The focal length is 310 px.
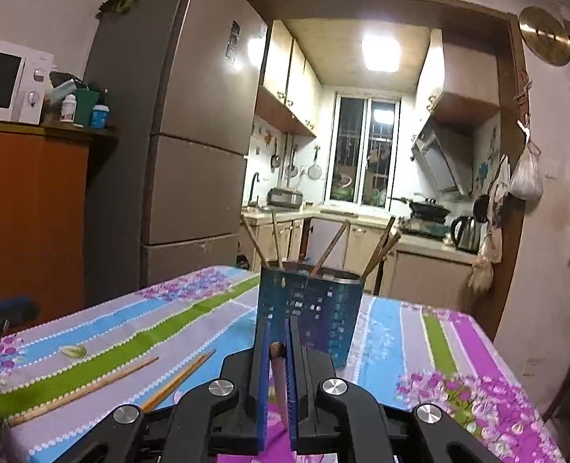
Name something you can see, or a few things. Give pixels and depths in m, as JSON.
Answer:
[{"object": "blue perforated utensil holder", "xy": [311, 305], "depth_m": 0.409}, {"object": "desk", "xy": [436, 345], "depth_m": 0.516}]

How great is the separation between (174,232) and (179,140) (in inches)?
12.06

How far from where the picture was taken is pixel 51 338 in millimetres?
347

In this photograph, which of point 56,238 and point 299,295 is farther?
point 56,238

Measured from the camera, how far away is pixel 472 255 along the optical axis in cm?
147.6

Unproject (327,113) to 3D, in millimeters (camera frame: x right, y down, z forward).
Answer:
(515, -1403, 3473)

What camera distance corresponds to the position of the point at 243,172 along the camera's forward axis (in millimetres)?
1350

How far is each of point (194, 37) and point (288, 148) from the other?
2743mm

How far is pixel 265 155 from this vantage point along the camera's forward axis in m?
3.11

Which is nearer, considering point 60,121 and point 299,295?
point 299,295

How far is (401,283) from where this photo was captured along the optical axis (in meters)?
1.57

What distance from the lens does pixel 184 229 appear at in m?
1.04

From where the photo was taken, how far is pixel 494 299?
4.022ft

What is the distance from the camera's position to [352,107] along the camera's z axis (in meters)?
3.47

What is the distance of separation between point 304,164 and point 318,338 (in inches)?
130.38

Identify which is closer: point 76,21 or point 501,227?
point 76,21

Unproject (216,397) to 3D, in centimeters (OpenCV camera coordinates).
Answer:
(-1.7, 4.2, 6.9)

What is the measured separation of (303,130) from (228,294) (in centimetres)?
283.4
